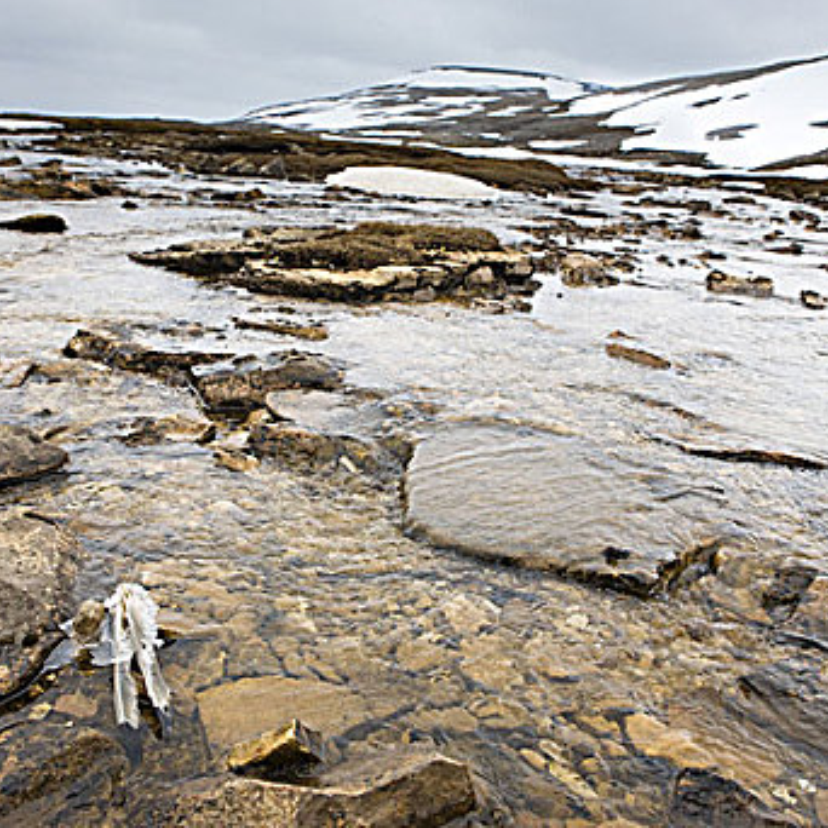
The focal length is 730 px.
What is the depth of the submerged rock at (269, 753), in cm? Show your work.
Endpoints: (234, 773), (320, 734)
True size ≈ 21.6 cm
Apparent size = sqrt((320 - 234)^2 + (773 - 734)^2) = 94 px
Distance from the camera = focal length * true size / apparent size = 730 * 21.6 / 94 = 167.7 cm
